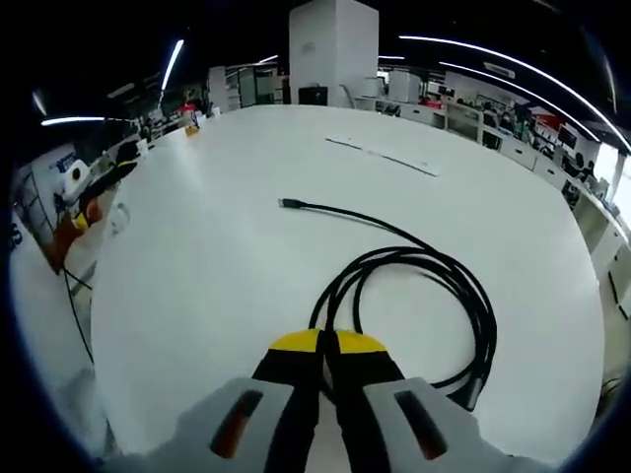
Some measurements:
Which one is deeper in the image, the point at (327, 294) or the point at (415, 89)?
point at (415, 89)
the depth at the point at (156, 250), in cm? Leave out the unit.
20.1
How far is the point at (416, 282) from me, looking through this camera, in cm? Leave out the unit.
17.2
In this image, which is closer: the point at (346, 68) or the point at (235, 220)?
point at (235, 220)
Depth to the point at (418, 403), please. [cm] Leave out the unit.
4.6
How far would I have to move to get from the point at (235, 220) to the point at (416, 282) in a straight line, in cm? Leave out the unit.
21.6
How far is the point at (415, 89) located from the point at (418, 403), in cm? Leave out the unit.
275.5
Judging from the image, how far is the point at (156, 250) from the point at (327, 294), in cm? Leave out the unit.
22.6
